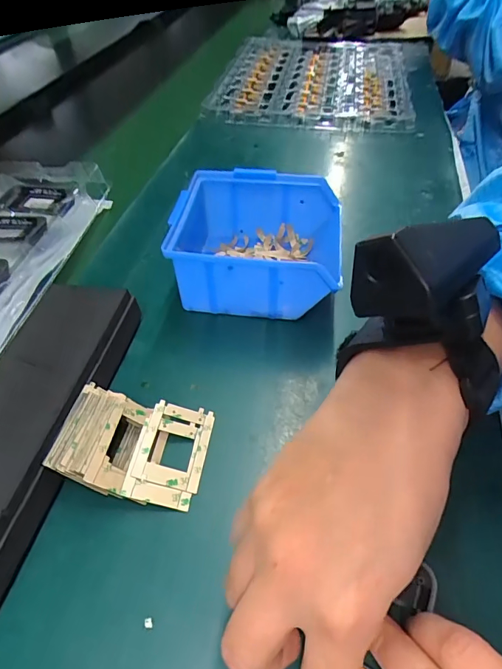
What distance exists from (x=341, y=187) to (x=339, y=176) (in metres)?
0.017

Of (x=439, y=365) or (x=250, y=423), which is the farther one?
(x=250, y=423)

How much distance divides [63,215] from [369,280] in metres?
0.319

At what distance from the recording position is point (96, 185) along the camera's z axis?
414mm

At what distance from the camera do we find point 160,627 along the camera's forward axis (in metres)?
0.206

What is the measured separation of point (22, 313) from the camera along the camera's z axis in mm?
299

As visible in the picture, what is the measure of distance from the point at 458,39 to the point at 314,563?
0.775 metres

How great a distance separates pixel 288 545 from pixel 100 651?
0.120 metres

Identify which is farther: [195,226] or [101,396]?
[195,226]

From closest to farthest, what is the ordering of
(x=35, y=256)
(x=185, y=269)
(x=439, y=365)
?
(x=439, y=365) → (x=185, y=269) → (x=35, y=256)

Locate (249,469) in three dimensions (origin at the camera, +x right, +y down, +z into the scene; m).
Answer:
(-0.001, 0.083, 0.259)

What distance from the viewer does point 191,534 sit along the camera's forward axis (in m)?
0.233

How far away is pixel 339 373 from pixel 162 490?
0.419 feet

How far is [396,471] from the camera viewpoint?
15.6cm

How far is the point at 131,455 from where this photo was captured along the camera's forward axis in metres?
0.259

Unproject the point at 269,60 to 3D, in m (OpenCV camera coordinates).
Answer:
(0.030, -0.451, 0.692)

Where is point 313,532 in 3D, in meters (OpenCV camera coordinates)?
(0.023, 0.072, 0.153)

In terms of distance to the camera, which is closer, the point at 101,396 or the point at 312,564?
the point at 312,564

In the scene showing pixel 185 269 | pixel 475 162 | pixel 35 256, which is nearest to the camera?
pixel 185 269

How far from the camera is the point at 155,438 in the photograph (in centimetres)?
26.0

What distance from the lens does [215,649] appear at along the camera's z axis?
0.202m

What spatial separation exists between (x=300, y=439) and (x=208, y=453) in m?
0.097

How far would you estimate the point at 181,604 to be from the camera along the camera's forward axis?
0.698ft
